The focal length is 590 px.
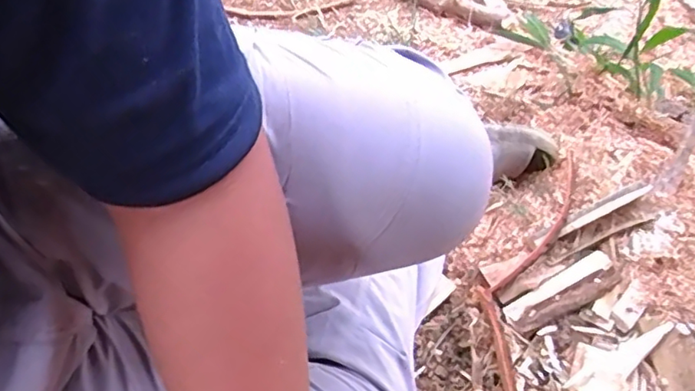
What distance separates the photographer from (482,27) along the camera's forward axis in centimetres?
109.9

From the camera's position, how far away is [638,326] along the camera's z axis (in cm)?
73.9

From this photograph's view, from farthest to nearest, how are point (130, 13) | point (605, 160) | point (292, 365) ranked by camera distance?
1. point (605, 160)
2. point (292, 365)
3. point (130, 13)

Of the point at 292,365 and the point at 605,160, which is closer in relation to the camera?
the point at 292,365

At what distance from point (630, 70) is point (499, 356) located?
1.812ft

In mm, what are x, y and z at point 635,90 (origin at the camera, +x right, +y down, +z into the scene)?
(482, -176, 990)

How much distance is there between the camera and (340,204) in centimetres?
36.2

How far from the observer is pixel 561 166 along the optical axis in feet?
2.85

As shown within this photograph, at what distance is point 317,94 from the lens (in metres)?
0.36

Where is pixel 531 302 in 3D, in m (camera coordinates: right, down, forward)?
(0.240, 0.140, 0.772)

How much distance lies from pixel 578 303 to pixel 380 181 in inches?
20.09

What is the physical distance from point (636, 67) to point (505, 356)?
1.801 feet

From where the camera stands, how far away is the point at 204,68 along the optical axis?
0.863ft

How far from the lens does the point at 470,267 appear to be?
82.8 centimetres

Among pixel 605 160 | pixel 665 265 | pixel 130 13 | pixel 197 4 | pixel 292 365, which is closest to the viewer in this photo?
pixel 130 13

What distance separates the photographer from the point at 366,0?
1.18 meters

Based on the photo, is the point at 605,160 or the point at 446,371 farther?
the point at 605,160

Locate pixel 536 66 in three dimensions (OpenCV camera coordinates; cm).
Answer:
(34.0, -23.2, 106.3)

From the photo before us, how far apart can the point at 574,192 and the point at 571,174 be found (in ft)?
0.09

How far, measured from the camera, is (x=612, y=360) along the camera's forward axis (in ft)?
2.29

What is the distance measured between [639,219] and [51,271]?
0.73 m

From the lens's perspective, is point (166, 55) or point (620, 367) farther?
point (620, 367)

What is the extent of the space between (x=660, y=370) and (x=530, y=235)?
224 millimetres
